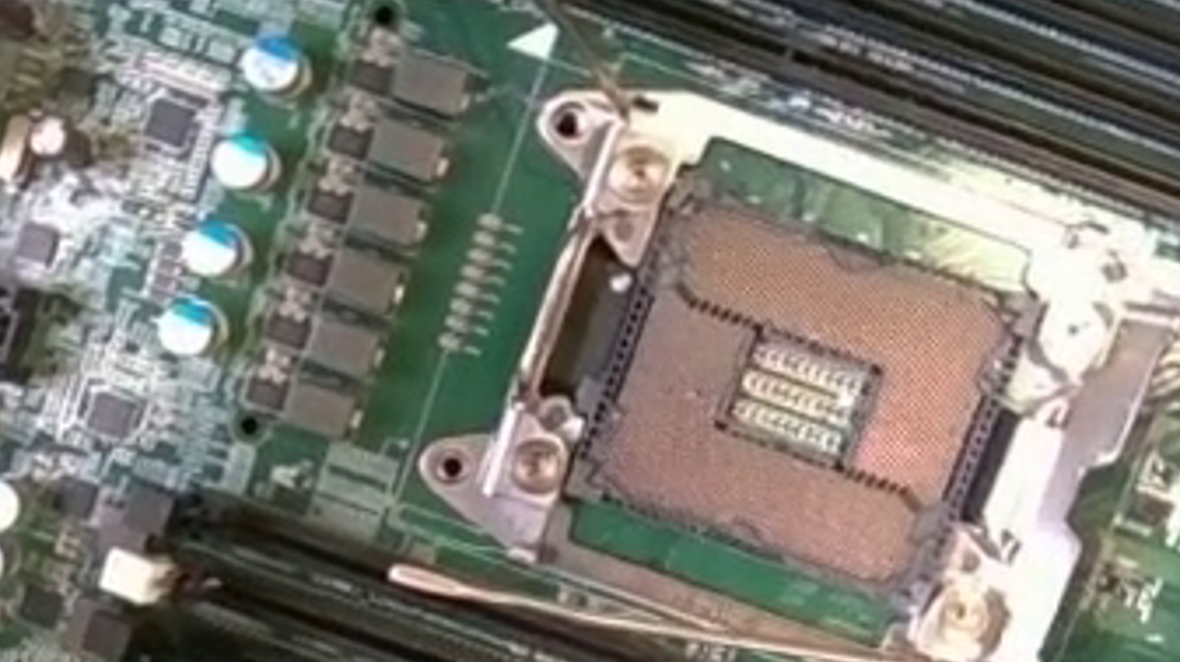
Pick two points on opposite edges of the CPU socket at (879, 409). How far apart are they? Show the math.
Actual size: about 8.4 cm
Opposite edges: (546, 301), (1082, 475)
Apparent size = sqrt((1082 - 546)^2 + (475 - 301)^2) = 564 px
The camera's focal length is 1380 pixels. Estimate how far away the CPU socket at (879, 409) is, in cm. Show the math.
Distance = focal length * actual size / apparent size = 1380 * 8.4 / 564 = 20.6 cm
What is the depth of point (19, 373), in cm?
21.9
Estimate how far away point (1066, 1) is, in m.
0.203
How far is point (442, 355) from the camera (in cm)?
21.6
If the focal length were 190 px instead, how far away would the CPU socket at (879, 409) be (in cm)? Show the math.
Distance = focal length * actual size / apparent size = 190 * 8.4 / 564 = 2.8 cm
